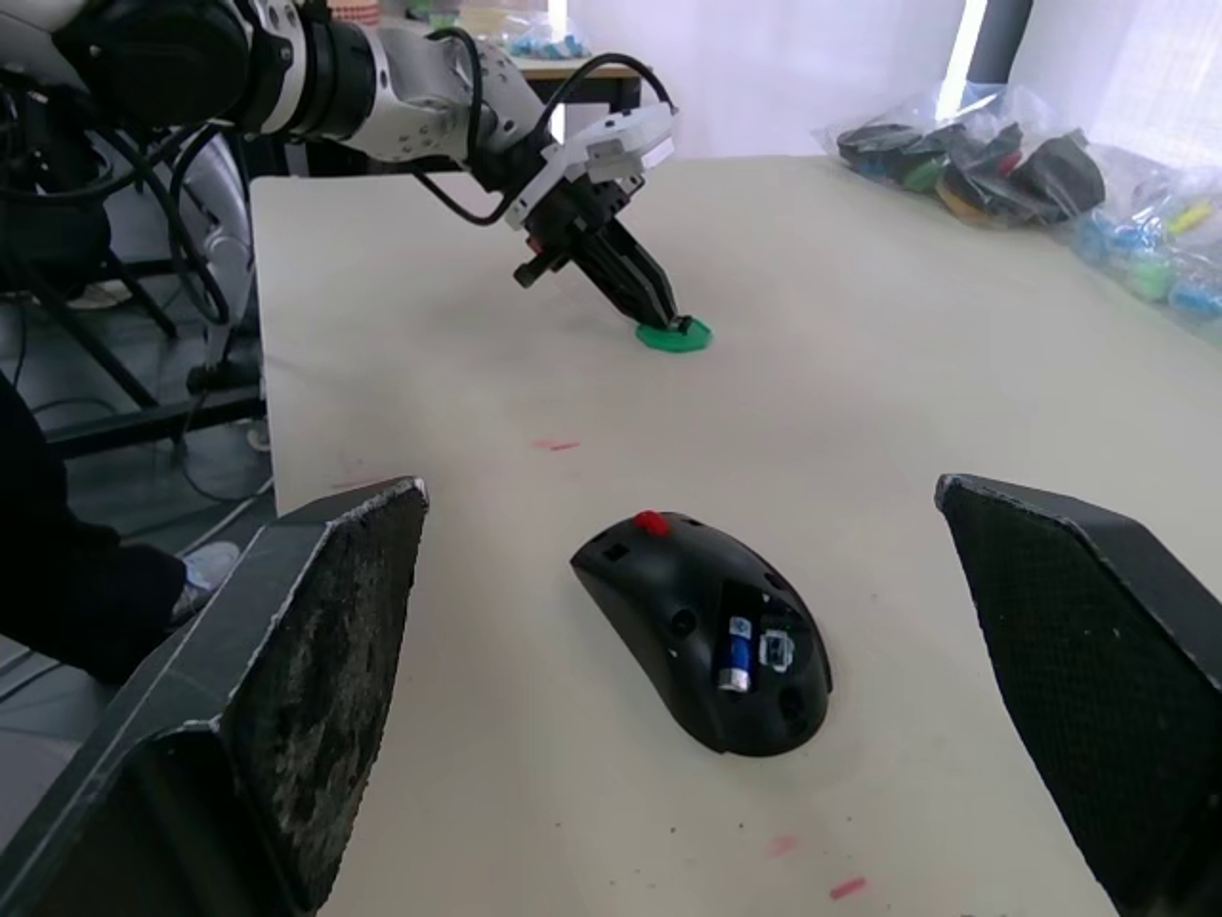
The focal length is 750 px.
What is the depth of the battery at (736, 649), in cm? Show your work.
Real size ≈ 2.4 cm
Endpoints: (734, 690), (738, 618)
Size in pixels = √((738 - 734)² + (690 - 618)²) = 72 px
Depth = focal length × real size / size in pixels = 750 × 2.4 / 72 = 25.0 cm
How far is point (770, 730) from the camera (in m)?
0.23
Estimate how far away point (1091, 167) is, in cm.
67.0
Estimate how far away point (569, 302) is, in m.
0.50
